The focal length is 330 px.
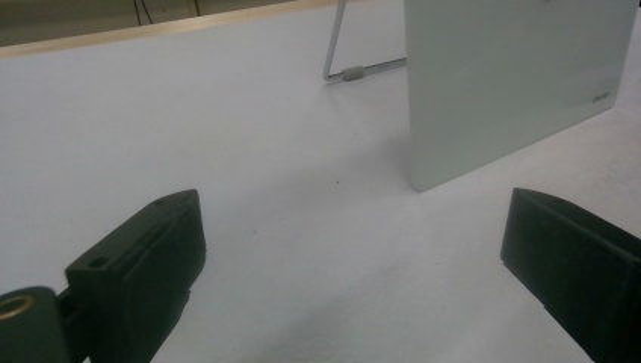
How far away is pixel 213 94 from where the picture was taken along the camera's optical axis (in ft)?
0.925

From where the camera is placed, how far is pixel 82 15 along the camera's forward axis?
1.348 m

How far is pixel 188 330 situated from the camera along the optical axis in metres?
0.141

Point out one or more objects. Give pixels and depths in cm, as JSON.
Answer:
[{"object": "metal stand leg", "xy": [328, 64], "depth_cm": 29.4}]

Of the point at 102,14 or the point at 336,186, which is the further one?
the point at 102,14

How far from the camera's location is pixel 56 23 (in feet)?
4.375

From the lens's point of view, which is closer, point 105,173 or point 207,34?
point 105,173

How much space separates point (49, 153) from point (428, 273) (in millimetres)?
255

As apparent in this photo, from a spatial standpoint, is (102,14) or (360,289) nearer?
(360,289)

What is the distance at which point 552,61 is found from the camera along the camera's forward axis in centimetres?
21.7

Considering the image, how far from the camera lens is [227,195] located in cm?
19.8

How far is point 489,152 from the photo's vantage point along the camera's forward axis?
8.58 inches

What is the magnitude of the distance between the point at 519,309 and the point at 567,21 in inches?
7.31

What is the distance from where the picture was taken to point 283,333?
0.463ft

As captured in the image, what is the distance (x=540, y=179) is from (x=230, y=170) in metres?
0.202

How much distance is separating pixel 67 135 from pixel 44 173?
41 millimetres

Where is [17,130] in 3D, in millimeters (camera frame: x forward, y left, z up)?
(240, 224, 38)

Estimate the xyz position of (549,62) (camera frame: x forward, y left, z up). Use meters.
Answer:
(0.216, -0.152, 0.079)
